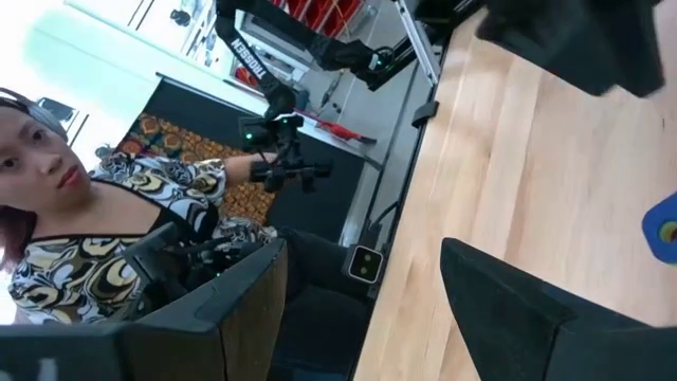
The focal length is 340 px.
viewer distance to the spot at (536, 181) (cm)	31
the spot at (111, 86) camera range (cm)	245
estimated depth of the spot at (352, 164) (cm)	262
